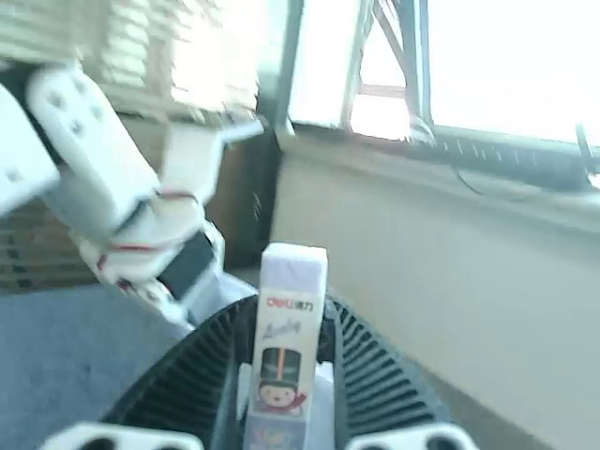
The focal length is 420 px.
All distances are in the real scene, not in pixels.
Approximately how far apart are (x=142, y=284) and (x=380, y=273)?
0.513 metres

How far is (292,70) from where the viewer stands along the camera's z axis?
2.753ft

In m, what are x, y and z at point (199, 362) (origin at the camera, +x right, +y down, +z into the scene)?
(-0.025, 0.031, 0.094)

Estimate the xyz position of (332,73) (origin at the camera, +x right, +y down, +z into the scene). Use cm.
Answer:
(4.8, -32.7, 91.2)

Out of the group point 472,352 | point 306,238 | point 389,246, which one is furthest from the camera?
point 306,238

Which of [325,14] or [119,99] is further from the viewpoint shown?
[325,14]

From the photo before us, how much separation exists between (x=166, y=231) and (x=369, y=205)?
0.509 meters

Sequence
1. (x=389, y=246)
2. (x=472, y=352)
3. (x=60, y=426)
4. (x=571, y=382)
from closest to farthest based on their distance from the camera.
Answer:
(x=60, y=426) < (x=571, y=382) < (x=472, y=352) < (x=389, y=246)

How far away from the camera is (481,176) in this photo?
49.6 centimetres

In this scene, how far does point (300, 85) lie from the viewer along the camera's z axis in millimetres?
864

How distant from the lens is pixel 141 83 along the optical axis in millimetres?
706

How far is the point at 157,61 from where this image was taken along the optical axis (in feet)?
2.341

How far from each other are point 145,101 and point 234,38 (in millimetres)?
208

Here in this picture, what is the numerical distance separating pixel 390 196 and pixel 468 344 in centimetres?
23.1

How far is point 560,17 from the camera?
2.492ft

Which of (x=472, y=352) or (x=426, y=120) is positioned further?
(x=426, y=120)

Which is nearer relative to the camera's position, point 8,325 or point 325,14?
point 8,325

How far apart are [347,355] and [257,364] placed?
0.088 ft

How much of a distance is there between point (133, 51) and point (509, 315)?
2.219 ft

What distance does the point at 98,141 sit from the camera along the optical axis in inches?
6.08

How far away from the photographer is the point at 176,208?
196mm

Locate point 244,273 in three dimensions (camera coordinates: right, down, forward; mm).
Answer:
(-133, 96, 848)

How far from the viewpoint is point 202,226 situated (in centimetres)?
20.1
